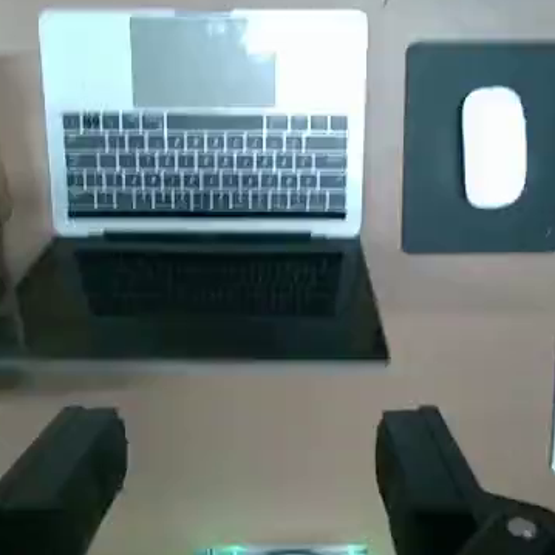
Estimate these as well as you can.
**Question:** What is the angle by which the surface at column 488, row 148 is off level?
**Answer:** 4°

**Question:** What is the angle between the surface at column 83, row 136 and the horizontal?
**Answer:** 1°

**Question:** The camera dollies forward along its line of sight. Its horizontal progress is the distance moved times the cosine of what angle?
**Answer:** 74°

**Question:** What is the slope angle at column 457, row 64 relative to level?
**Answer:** 0°

